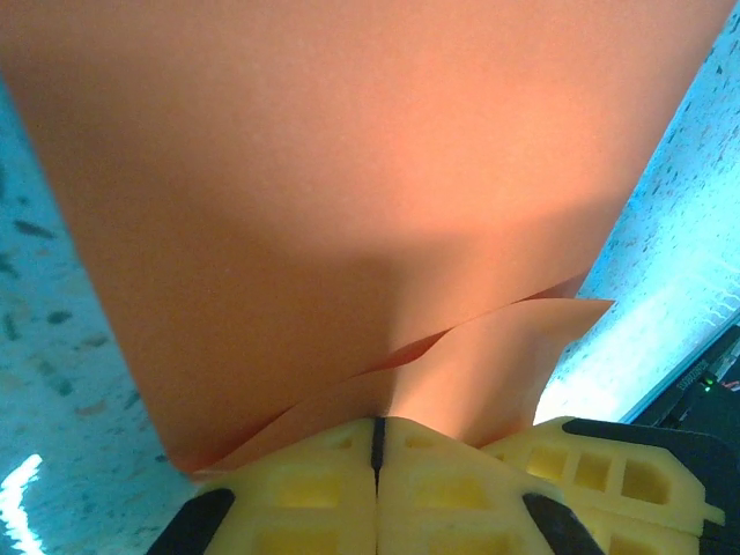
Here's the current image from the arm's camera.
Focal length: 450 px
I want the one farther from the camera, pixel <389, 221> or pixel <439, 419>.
Pixel <439, 419> is farther.
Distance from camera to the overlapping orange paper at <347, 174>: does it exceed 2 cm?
yes
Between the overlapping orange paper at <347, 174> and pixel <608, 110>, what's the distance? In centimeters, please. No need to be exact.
Somewhere around 6 cm.
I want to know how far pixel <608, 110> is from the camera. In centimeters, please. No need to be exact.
Roughly 9 cm.
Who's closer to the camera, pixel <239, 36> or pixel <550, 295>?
I'd say pixel <239, 36>.
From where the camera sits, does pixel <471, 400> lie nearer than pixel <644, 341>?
yes
